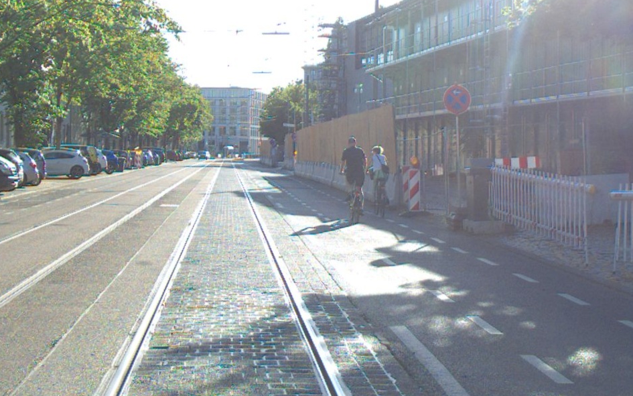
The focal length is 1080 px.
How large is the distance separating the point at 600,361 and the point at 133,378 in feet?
11.6

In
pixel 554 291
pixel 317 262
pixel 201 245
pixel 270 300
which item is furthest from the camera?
pixel 201 245

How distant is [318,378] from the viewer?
24.9 ft

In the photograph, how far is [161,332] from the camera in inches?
366

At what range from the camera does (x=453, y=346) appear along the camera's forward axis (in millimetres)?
8817

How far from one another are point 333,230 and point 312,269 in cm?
733

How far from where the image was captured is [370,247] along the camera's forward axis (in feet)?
59.7

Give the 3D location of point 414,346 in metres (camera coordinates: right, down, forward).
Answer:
(0.80, 1.14, 8.78)

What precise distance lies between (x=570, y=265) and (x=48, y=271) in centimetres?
734

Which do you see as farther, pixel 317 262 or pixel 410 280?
pixel 317 262

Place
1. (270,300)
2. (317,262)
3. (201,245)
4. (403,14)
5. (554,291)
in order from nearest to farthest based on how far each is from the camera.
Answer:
1. (270,300)
2. (554,291)
3. (317,262)
4. (201,245)
5. (403,14)

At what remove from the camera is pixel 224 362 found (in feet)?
26.2

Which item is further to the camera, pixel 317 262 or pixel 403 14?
pixel 403 14

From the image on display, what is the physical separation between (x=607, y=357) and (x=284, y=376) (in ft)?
9.01

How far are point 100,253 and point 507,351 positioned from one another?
344 inches

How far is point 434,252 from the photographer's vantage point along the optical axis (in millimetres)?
17357

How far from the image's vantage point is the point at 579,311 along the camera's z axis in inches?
439

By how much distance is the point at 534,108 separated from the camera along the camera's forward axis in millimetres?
41359

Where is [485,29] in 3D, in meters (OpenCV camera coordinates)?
(6.72, -6.39, 42.77)

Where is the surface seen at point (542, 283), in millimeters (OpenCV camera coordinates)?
(2814, 1004, 13444)

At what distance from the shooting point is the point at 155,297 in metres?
11.7

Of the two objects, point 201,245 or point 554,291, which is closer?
point 554,291

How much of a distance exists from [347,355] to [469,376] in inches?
43.0
